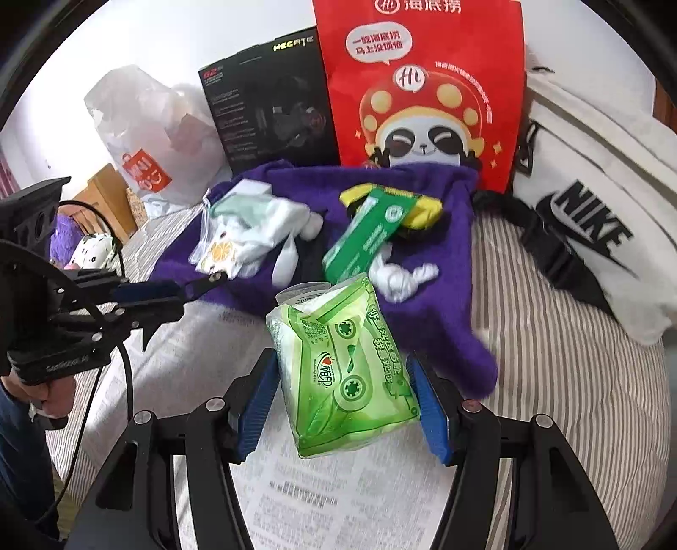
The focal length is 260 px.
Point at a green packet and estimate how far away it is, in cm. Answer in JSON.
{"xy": [346, 390], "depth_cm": 9.5}
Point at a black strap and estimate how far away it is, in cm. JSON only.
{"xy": [555, 258], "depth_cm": 19.4}
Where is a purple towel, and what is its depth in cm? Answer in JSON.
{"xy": [431, 325], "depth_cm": 16.3}
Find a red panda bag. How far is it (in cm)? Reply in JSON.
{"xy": [426, 79], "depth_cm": 20.5}
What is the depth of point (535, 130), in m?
0.19
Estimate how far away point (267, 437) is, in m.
0.16
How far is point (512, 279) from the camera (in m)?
0.22
